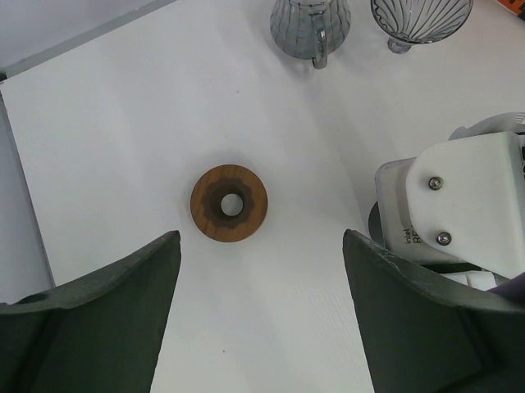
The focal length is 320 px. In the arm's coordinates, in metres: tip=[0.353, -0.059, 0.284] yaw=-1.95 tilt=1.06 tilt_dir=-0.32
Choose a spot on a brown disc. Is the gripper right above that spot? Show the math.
Brown disc: at (223, 180)
Where the gripper would land: (289, 249)
Error right in the picture ≈ -0.081 m
Error up in the picture ≈ 0.088 m
Picture right, in the arm's axes = (cos(yaw), sin(yaw)) = (cos(-1.95), sin(-1.95)) = (-0.370, -0.929)
Picture up, in the arm's axes = (-sin(yaw), cos(yaw)) = (0.929, -0.370)
Move = error right * picture right + error up * picture up = -0.081 * (-0.370, -0.929) + 0.088 * (0.929, -0.370) = (0.112, 0.043) m
Goal = tip + move = (0.353, -0.059) + (0.112, 0.043) = (0.465, -0.016) m
Distance to move = sqrt(0.112^2 + 0.043^2) = 0.120 m
Lined up (within 0.02 m)? 0.120 >= 0.02, so no
